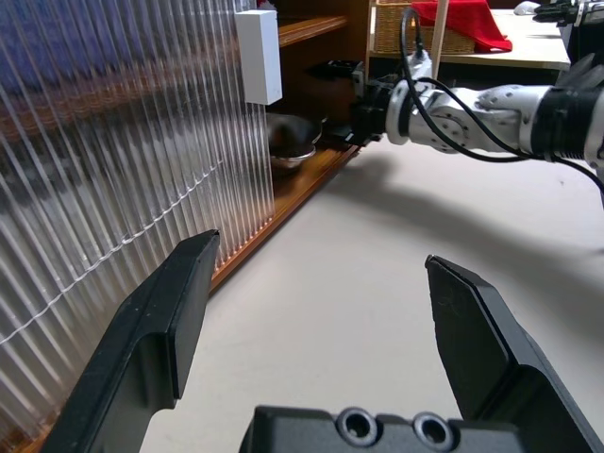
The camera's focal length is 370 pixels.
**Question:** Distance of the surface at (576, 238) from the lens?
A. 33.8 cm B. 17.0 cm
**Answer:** A

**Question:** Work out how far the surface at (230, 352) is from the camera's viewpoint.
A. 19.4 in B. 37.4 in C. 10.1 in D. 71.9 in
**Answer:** C

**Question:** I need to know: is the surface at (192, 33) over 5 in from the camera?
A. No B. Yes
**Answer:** B

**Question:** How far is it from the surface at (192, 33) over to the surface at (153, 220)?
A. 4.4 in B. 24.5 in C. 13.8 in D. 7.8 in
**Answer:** A

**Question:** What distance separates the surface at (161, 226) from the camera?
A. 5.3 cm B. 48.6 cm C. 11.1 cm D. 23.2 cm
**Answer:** D

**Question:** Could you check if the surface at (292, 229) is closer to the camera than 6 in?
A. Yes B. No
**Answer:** B

